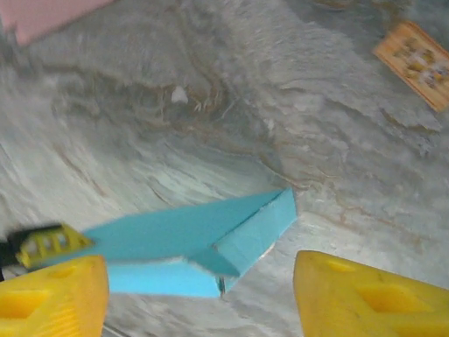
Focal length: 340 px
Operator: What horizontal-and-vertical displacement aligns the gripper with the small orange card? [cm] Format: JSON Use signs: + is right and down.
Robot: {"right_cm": 15.1, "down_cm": -2.1}
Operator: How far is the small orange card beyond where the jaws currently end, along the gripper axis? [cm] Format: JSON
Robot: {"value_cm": 15.4}
